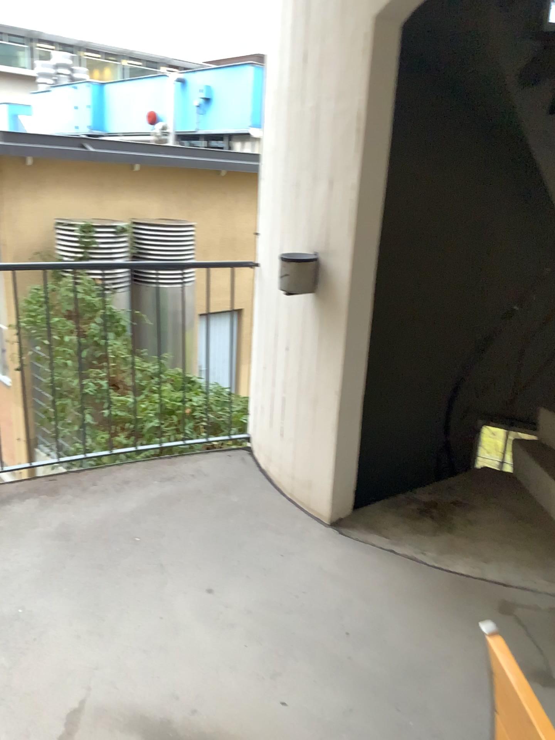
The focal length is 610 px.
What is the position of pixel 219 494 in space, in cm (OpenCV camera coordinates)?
(-27, 62, 289)

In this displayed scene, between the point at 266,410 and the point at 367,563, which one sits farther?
the point at 266,410

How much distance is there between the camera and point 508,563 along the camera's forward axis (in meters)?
2.51

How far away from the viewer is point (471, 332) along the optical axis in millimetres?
4863

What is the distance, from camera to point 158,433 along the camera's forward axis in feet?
10.6

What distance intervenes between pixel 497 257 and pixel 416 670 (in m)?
3.51

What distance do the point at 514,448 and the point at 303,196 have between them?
5.84ft

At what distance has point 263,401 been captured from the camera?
3.06 metres

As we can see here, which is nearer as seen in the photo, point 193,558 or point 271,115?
point 193,558

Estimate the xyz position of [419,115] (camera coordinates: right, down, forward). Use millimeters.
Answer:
(1013, -1747, 4359)

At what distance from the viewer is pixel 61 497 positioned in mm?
2777

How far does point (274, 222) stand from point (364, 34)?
884mm

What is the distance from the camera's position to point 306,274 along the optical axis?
8.20 ft

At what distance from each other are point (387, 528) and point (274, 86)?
2.01 meters

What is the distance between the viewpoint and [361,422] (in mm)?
4793

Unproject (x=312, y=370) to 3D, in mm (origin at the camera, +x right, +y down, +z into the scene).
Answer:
(152, 35, 2613)

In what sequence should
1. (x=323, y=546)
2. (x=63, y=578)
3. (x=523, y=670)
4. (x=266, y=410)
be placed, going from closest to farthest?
1. (x=523, y=670)
2. (x=63, y=578)
3. (x=323, y=546)
4. (x=266, y=410)

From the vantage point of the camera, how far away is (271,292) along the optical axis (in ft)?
9.51

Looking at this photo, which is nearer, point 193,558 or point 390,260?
point 193,558

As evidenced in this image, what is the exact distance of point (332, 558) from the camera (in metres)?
2.48

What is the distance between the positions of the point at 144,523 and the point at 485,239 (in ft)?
11.1

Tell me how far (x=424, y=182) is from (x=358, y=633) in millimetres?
3456

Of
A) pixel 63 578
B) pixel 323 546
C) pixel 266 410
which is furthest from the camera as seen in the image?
pixel 266 410
